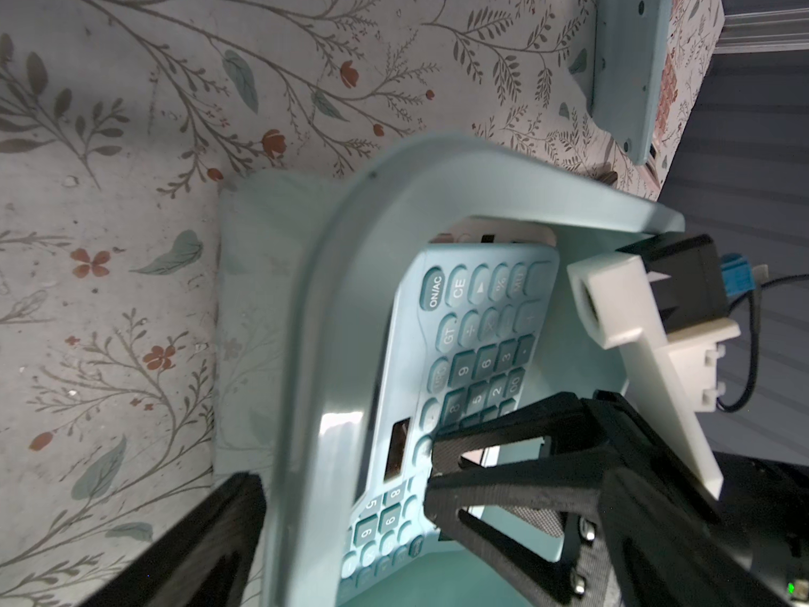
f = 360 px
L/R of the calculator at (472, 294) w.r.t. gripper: Right
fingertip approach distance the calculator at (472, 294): 0.085 meters
